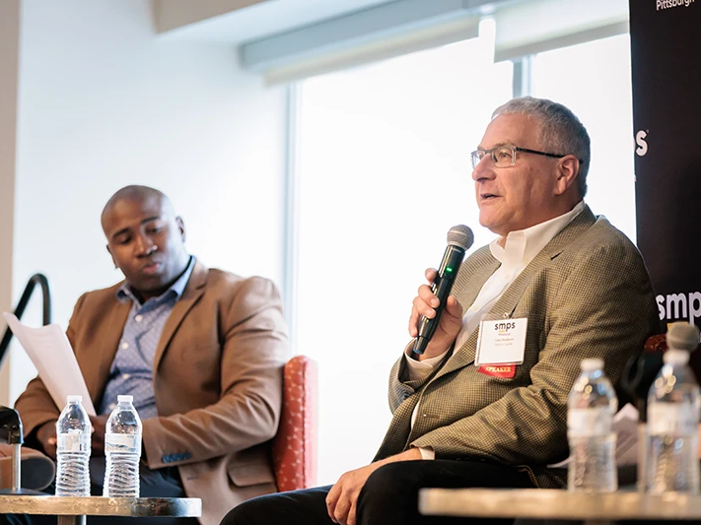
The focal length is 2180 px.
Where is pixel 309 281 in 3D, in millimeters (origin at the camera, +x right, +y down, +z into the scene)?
(-209, 95, 11024)

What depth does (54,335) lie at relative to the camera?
22.8 ft

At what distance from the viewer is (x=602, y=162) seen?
27.8 ft

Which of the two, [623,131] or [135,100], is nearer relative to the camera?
[623,131]

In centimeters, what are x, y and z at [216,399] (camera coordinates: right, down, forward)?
(-47, 48, 763)

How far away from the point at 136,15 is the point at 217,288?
3.16 m

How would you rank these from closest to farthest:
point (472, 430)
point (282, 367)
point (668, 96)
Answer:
1. point (472, 430)
2. point (668, 96)
3. point (282, 367)

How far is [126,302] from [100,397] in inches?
18.7

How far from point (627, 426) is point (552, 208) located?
6.95 ft

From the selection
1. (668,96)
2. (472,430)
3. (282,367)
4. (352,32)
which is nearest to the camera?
(472,430)

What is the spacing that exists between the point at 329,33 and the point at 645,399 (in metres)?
6.91

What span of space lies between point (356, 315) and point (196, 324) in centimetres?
279

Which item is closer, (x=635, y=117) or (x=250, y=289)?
(x=635, y=117)

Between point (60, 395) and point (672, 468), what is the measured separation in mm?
4248

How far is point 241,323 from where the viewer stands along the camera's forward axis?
25.2 feet

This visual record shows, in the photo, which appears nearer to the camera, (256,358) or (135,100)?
(256,358)

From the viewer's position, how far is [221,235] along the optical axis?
1093 cm

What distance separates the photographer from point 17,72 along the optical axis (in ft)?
32.8

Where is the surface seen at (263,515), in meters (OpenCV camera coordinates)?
(-0.22, 0.63, 5.46)

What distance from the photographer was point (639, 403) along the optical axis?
3460 millimetres

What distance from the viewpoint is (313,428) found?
25.0 ft

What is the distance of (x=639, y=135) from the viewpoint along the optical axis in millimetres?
6521

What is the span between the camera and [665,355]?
335 cm
